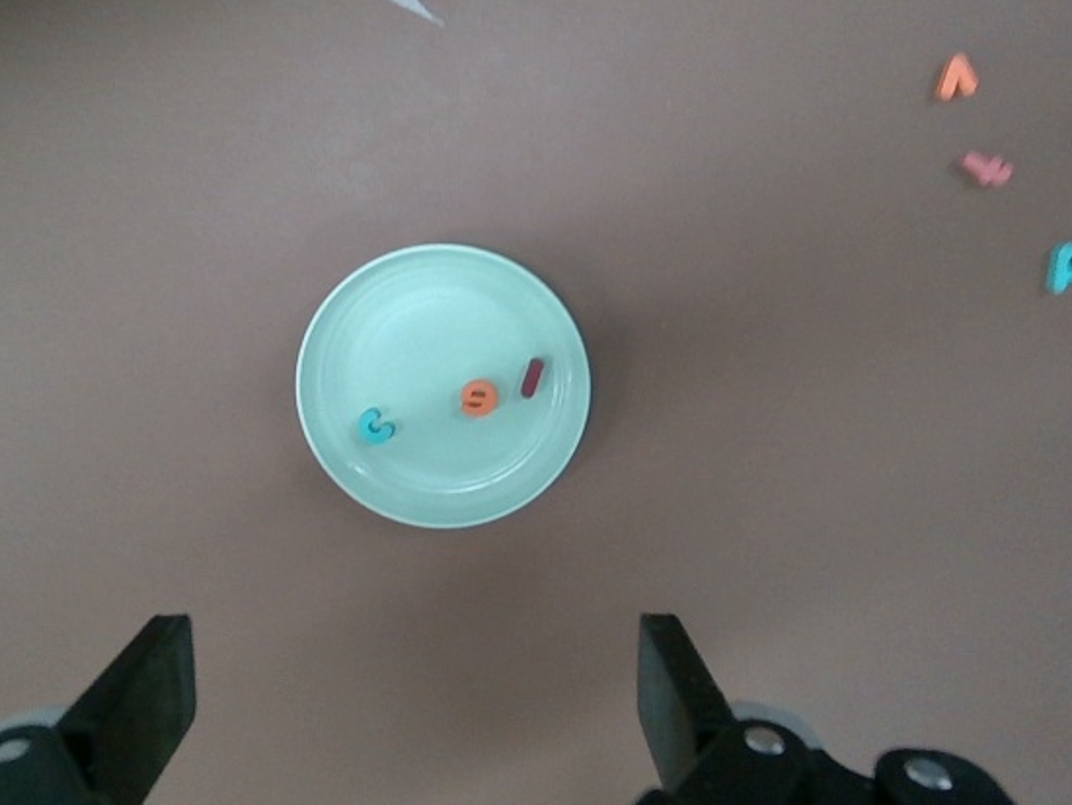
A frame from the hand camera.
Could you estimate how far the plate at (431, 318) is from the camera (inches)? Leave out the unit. 20.4
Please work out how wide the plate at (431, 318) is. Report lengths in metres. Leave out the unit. 0.197
